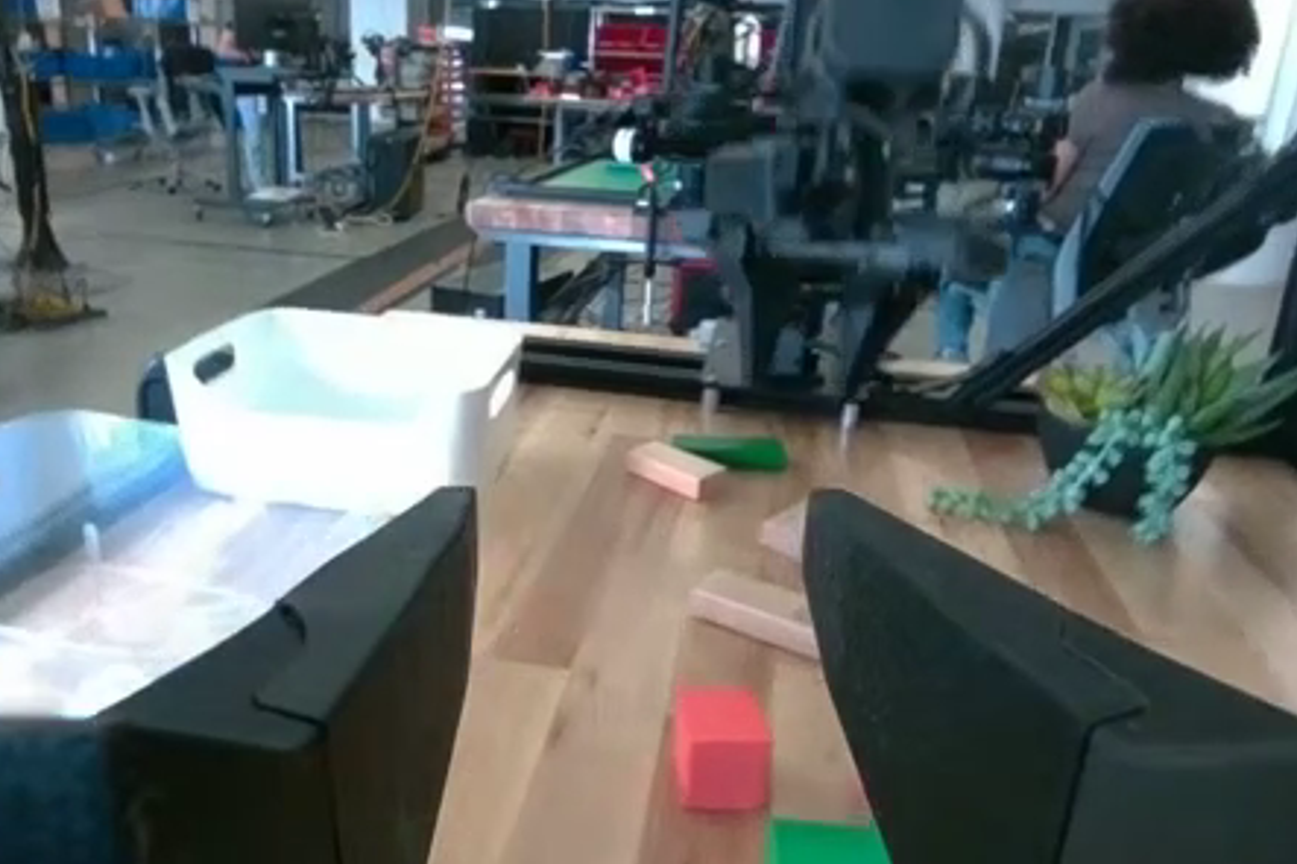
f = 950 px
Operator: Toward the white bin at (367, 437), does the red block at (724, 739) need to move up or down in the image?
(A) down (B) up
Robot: (B)
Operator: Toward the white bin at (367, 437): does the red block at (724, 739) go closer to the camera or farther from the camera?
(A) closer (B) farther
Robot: (B)
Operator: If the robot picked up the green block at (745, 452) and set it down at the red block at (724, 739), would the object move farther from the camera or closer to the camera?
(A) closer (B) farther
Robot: (A)
